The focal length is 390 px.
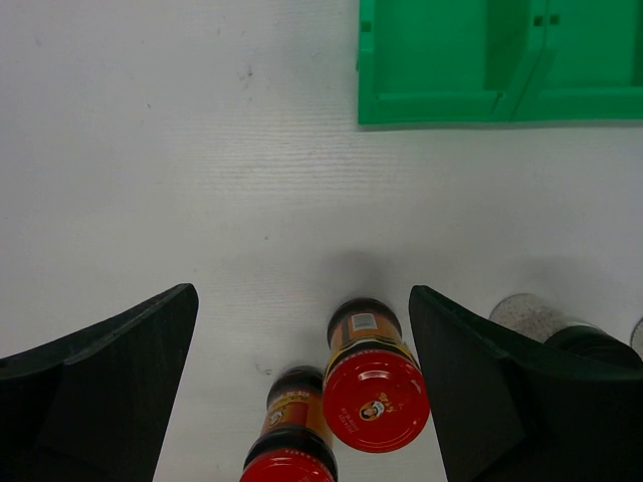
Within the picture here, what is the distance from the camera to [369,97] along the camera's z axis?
0.962 feet

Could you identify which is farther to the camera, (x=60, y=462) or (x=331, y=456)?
(x=331, y=456)

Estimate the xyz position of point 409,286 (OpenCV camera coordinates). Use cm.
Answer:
(8.4, 3.6, 35.9)

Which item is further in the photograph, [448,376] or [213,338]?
[213,338]

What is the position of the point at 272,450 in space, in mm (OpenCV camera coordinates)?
(-29, 131, 252)

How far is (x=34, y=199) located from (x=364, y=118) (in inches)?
12.36

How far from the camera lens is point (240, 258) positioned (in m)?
0.364

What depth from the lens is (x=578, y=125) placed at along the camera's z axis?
1.092 feet

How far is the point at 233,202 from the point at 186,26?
157 millimetres

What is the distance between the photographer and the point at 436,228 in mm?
351

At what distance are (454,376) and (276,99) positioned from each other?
0.980 ft

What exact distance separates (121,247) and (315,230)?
0.185m

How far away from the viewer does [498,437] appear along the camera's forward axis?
0.079 metres

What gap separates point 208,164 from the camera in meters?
0.354

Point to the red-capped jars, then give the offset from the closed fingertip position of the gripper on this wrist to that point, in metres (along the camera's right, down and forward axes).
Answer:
[292,443], offset (-0.011, 0.113, 0.108)

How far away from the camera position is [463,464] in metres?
0.098

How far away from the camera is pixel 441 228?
0.351m
